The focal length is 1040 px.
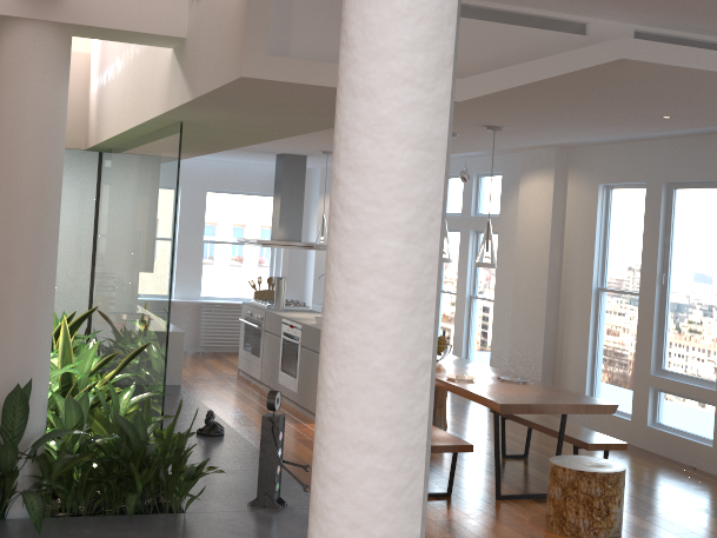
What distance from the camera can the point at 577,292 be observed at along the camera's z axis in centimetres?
1025

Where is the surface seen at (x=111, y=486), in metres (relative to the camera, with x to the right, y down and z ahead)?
(-1.13, 0.99, 4.81)

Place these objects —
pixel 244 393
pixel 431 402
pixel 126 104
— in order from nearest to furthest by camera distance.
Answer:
pixel 431 402 → pixel 126 104 → pixel 244 393

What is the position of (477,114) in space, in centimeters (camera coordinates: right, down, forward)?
(76, -99, 664)

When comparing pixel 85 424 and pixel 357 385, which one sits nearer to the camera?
pixel 357 385

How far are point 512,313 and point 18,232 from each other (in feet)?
24.0

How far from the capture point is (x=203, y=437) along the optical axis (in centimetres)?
664

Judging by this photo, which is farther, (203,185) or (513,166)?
(203,185)

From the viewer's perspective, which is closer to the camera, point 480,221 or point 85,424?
point 85,424

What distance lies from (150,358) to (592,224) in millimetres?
5355

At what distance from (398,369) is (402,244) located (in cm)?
10

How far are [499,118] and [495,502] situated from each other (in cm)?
253

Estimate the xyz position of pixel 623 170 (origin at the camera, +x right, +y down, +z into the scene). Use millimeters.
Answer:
(2446, -914, 9621)

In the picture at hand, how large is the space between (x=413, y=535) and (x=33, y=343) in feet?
13.3

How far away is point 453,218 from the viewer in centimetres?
1291

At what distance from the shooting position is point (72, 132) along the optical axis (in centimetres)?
877

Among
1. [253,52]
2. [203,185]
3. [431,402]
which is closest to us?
[431,402]

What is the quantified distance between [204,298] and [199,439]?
748 centimetres

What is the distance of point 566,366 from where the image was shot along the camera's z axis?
10.4 metres

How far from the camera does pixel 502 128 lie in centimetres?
726

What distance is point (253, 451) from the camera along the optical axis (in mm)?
6328

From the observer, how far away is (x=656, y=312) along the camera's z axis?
359 inches

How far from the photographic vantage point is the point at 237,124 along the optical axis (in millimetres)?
5596
